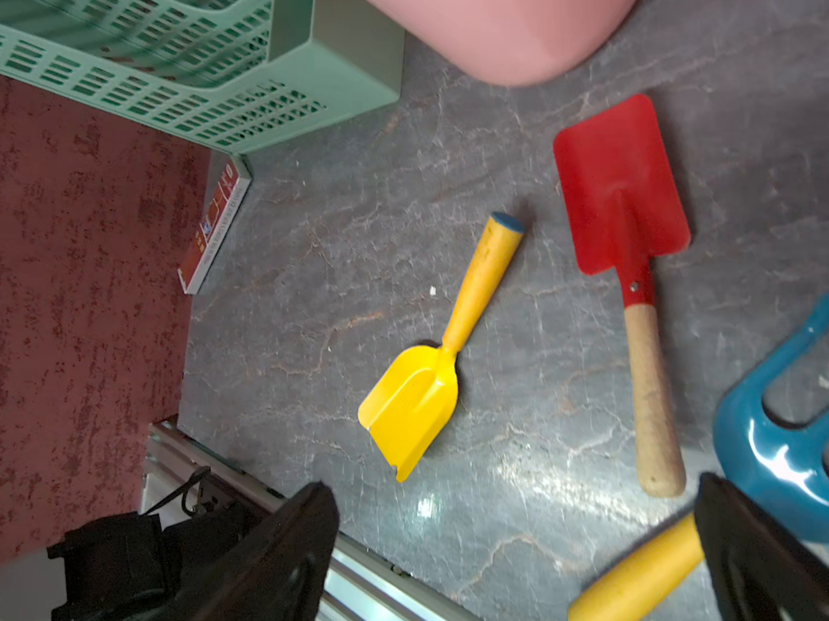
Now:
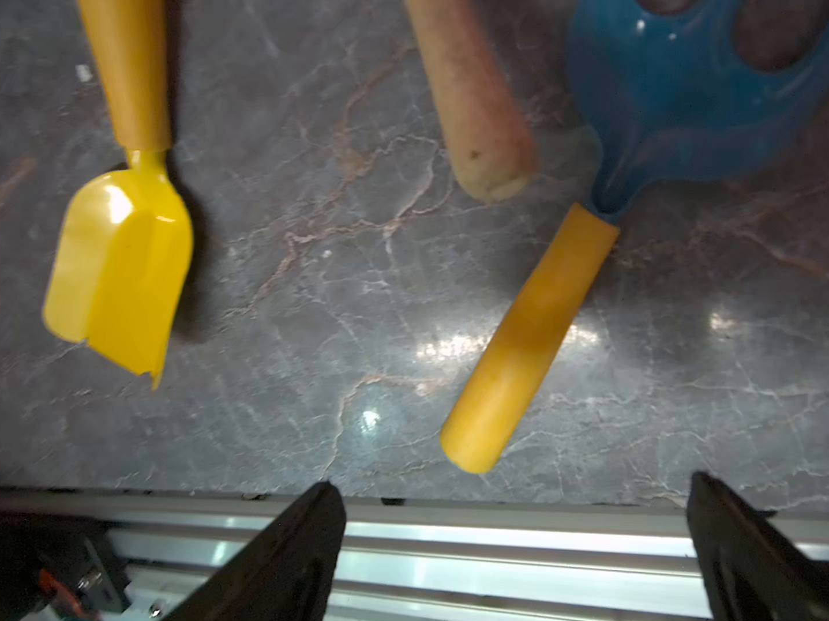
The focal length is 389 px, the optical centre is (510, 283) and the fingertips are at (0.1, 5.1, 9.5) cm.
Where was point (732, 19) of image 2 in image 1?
[825, 445]
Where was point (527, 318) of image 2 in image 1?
[652, 565]
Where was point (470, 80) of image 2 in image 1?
[660, 437]
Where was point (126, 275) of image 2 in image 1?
[407, 401]
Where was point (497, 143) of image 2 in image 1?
[667, 478]
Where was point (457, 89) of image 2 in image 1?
[652, 439]
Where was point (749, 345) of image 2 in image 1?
out of view
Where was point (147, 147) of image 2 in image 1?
[455, 348]
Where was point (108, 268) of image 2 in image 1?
[400, 393]
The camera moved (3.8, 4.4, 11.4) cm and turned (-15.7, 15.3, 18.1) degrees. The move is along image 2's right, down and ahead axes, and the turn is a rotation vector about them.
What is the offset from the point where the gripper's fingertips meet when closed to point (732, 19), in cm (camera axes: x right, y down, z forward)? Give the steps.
Same point in image 1: (825, 445)
Lens distortion: small, but non-square pixels can throw off triangulation
Depth by eye ~ 11.0 cm
Right of the camera ~ 6.3 cm
Down from the camera ~ -7.0 cm
Offset = (right, down, depth) - fingertips = (6.3, -7.0, 11.0) - (0.1, 5.1, 9.5) = (6.2, -12.1, 1.5) cm
Between the fingers? no
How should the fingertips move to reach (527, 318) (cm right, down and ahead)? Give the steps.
Same point in image 1: (652, 565)
Lens distortion: small, but non-square pixels can throw off triangulation
Depth by eye ~ 12.9 cm
Right of the camera = (x - centre x) * depth / focal length = (527 - 510) * 12.9 / 389 = 0.6 cm
Down from the camera = (y - centre y) * depth / focal length = (318 - 283) * 12.9 / 389 = 1.2 cm
Offset = (right, down, depth) - fingertips = (0.6, 1.2, 12.9) - (0.1, 5.1, 9.5) = (0.5, -3.9, 3.4) cm
Between the fingers? no
